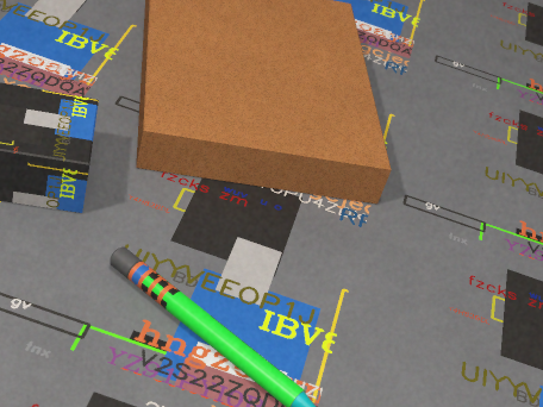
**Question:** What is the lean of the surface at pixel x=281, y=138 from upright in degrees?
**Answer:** ~90°

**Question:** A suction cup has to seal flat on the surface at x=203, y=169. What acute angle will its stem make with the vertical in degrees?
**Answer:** ~90°

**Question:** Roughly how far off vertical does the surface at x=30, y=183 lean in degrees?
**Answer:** ~0°

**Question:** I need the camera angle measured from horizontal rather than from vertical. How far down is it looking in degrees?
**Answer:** ~38°

